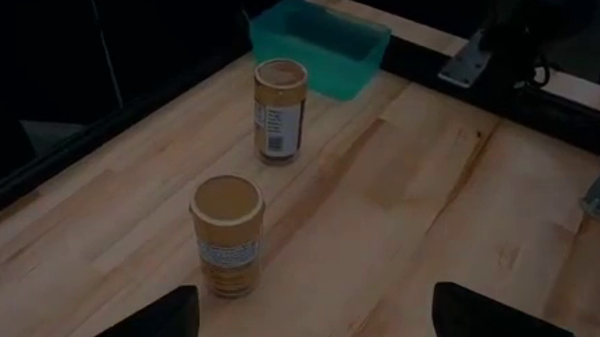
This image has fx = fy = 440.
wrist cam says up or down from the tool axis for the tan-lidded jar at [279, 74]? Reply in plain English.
The gripper, to aim squarely at the tan-lidded jar at [279, 74], must move in the image up.
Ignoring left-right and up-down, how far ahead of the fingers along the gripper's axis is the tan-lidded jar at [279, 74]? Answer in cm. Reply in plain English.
Along the gripper's pointing direction, the tan-lidded jar at [279, 74] lies ahead of the fingertips by 40.9cm.
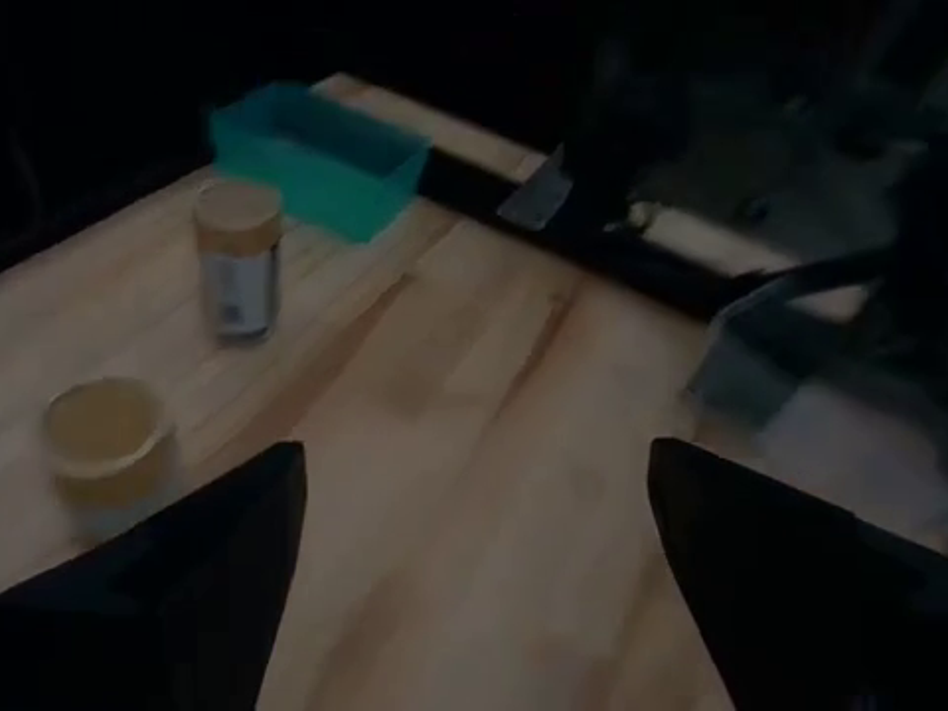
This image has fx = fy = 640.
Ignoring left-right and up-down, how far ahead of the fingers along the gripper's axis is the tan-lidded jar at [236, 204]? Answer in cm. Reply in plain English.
Along the gripper's pointing direction, the tan-lidded jar at [236, 204] lies ahead of the fingertips by 34.4cm.
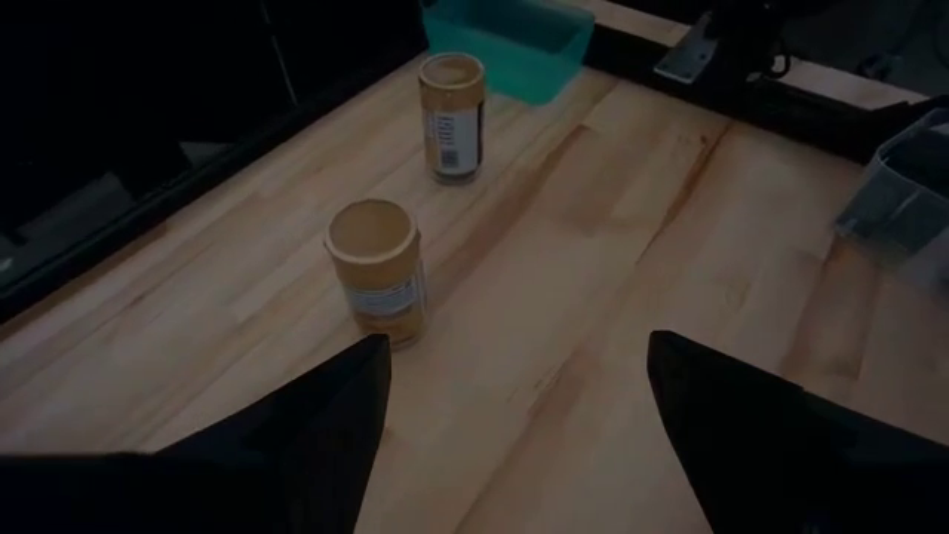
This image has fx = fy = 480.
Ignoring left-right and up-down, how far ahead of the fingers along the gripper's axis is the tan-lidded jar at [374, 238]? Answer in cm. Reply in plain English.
Along the gripper's pointing direction, the tan-lidded jar at [374, 238] lies ahead of the fingertips by 19.4cm.
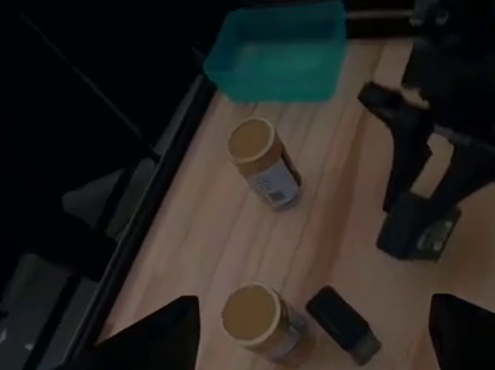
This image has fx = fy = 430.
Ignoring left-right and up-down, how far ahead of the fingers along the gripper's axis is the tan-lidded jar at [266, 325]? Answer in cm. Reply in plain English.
Along the gripper's pointing direction, the tan-lidded jar at [266, 325] lies ahead of the fingertips by 22.5cm.
